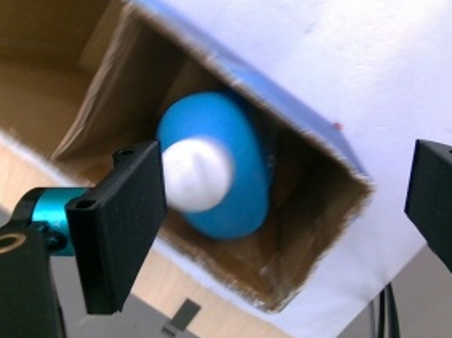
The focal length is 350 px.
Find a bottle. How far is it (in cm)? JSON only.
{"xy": [215, 156], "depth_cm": 14.9}
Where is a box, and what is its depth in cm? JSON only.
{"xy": [71, 61], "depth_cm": 32.8}
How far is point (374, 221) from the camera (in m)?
0.35
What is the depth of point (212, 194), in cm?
15.2
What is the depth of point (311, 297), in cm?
38.1
